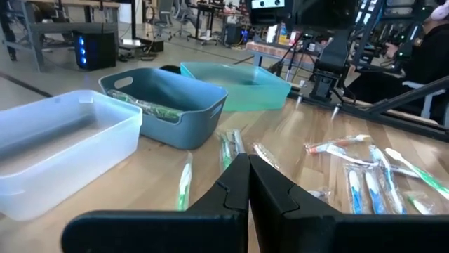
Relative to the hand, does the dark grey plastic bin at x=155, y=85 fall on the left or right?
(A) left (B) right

(A)

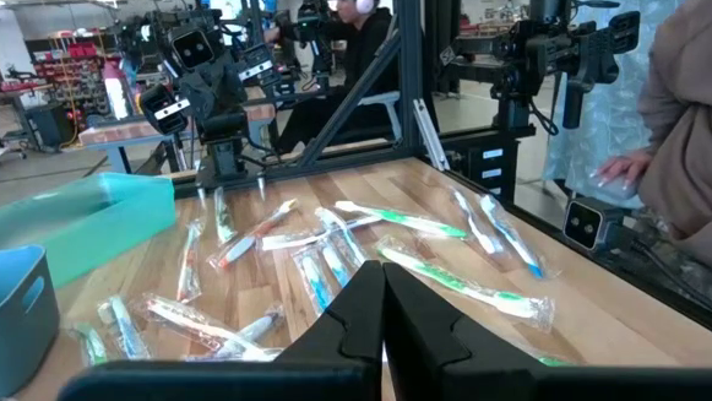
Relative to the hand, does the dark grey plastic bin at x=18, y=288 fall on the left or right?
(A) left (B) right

(A)

